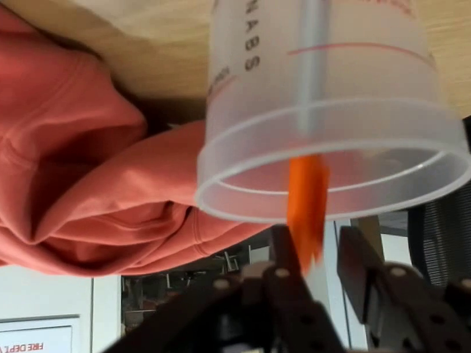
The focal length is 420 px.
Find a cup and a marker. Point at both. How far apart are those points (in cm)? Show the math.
Cup: at (371, 80), depth ≈ 13.1 cm
Marker: at (307, 201), depth ≈ 16.5 cm
Offset across the image ≈ 3.9 cm
Depth offset = 16.5 − 13.1 = 3.4 cm
Distance = √(offset across the image² + depth offset²) = √(3.9² + 3.4²) = 5.2 cm
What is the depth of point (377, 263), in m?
0.135
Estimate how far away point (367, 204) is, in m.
0.188
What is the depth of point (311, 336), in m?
0.092
